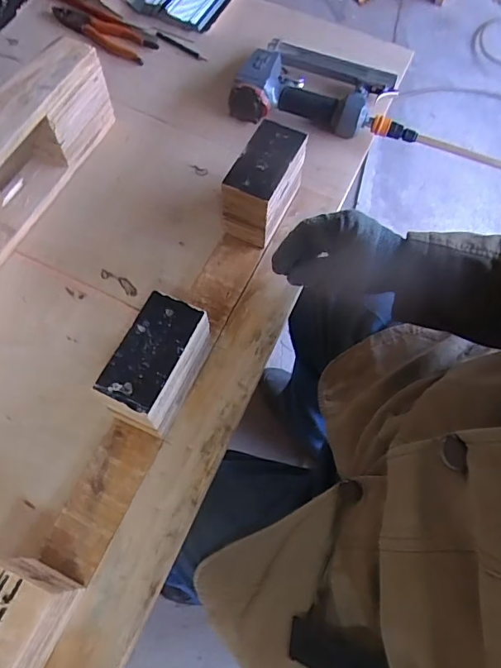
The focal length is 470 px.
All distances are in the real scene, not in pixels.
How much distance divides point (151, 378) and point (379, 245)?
0.25 meters

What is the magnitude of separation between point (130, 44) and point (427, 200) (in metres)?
0.91

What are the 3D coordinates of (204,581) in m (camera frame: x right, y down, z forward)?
(-0.050, 0.267, 0.508)

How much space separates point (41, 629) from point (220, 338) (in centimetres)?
31.5

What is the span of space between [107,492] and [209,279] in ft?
0.89

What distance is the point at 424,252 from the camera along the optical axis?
45.2 centimetres

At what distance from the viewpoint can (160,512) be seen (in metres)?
0.46

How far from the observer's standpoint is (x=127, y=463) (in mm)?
490

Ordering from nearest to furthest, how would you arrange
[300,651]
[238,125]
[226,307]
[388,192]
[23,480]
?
1. [300,651]
2. [23,480]
3. [226,307]
4. [238,125]
5. [388,192]

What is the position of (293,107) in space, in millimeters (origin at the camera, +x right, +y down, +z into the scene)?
(63, -326, 679)

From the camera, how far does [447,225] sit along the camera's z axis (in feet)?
4.17

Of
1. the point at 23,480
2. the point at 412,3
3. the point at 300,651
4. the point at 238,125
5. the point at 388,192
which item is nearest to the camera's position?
the point at 300,651

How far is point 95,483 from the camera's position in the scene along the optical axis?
48.2 centimetres

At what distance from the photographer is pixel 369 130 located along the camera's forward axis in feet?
2.25

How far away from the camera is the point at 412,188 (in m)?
1.35

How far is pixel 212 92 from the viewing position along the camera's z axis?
2.326 feet

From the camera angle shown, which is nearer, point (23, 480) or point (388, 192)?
point (23, 480)

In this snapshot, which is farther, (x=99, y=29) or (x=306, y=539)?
(x=99, y=29)

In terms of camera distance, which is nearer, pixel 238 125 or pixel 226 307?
pixel 226 307

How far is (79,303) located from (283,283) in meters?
0.25

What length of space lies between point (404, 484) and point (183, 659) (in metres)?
0.86

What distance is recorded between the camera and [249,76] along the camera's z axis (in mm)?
710

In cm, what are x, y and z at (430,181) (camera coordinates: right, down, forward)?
(52.7, -44.7, 138.0)
